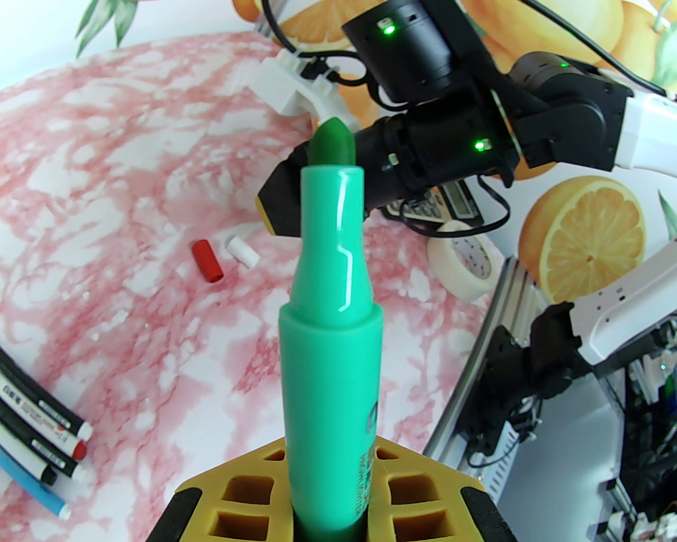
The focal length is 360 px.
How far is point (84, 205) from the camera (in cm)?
27.5
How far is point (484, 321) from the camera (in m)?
0.476
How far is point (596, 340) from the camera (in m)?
0.268
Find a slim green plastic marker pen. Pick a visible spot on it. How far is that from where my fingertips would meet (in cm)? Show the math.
Where the fingertips would meet: at (309, 437), depth ~ 9.2 cm
Slim green plastic marker pen: at (329, 296), depth ~ 4.4 cm
Ahead = object depth - fingertip depth = 4.4 - 9.2 = -4.8 cm
Right of the fingertips ~ 0.5 cm
Down from the fingertips ~ -4.3 cm
Total distance = sqrt(ahead**2 + right**2 + down**2) = sqrt((-4.8)**2 + 0.5**2 + (-4.3)**2) = 6.5 cm
